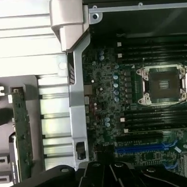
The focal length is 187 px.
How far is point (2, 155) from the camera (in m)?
0.35
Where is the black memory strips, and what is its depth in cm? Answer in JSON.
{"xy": [162, 120], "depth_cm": 35.4}
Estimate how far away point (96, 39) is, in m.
0.34
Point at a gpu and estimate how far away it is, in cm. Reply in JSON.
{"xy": [21, 136], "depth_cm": 30.6}
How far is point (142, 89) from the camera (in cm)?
35.2
